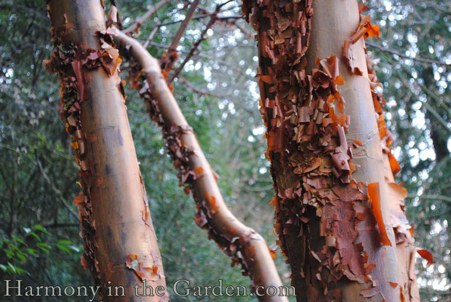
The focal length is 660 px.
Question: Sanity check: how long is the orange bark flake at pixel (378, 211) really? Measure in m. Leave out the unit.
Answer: 0.072

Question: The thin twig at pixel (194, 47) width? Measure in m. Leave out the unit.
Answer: 0.010

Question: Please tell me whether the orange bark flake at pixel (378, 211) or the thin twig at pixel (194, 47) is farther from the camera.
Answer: thin twig

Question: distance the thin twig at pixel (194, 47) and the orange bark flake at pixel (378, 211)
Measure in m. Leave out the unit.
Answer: 0.680

